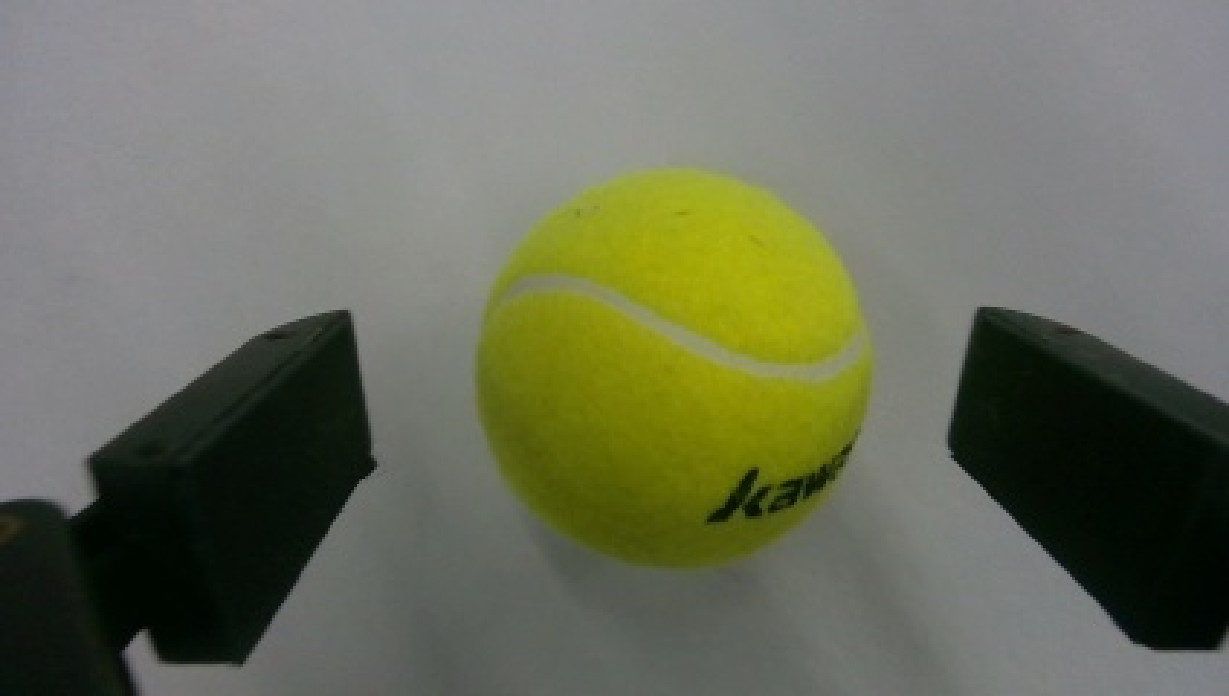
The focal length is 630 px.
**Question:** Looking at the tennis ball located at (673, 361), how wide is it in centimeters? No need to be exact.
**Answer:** 6 centimetres

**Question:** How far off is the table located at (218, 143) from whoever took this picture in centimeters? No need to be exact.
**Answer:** 15 centimetres

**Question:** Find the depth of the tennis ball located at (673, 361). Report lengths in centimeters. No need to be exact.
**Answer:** 8 centimetres

